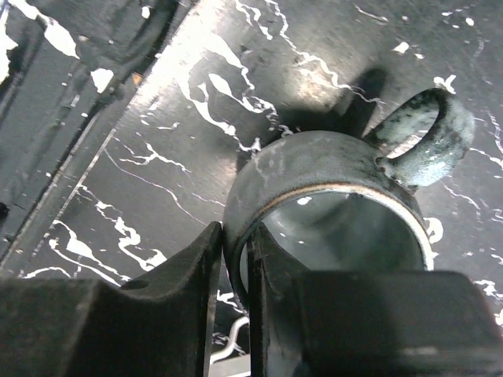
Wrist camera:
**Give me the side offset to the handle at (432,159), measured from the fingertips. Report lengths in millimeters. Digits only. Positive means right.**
+74

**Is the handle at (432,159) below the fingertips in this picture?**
no

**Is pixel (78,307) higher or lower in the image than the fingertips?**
lower

